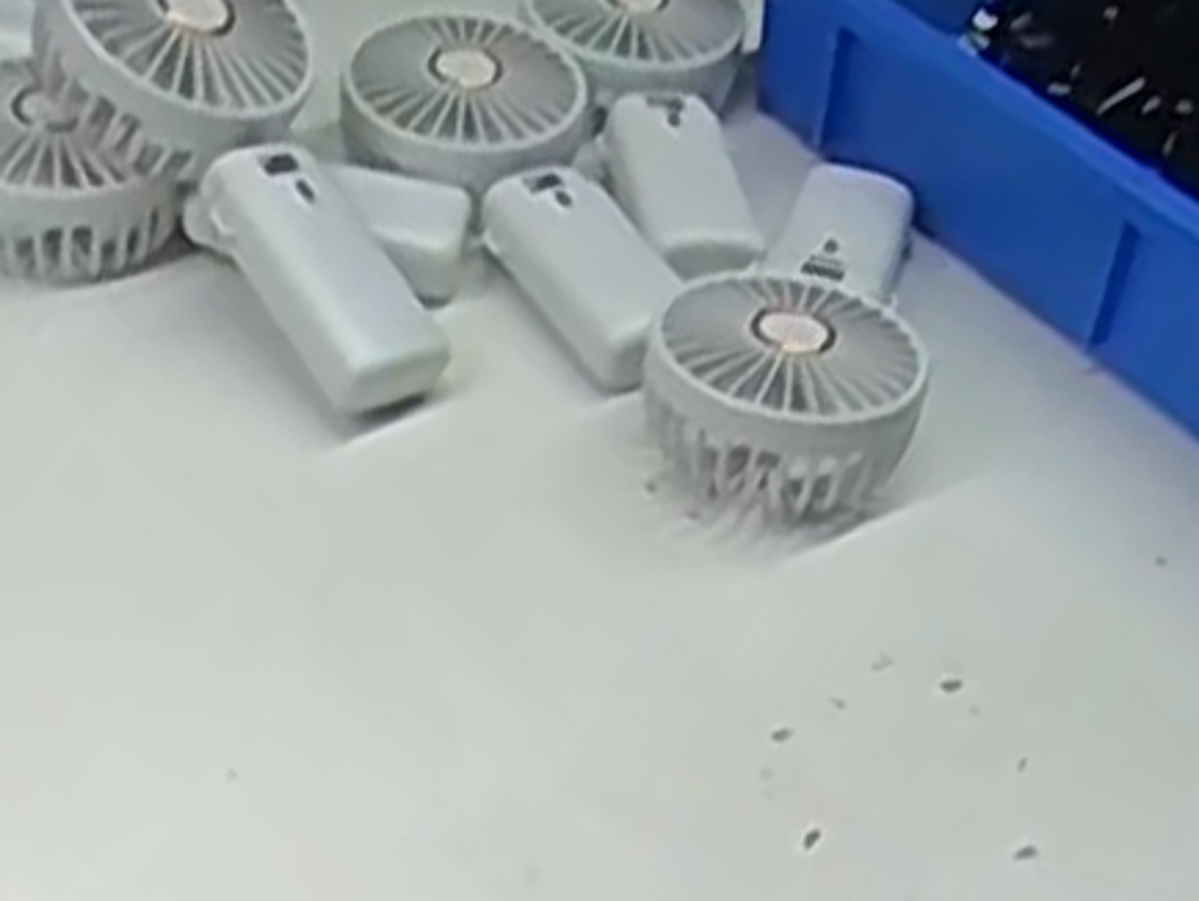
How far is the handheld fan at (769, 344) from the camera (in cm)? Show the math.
Opposite edges: (817, 164), (817, 524)
Actual size ≈ 12.3 cm
Apparent size = 524 - 164 = 360 px
Focal length ≈ 1980 px
Depth = focal length · actual size / apparent size = 1980 · 12.3 / 360 = 67.7 cm
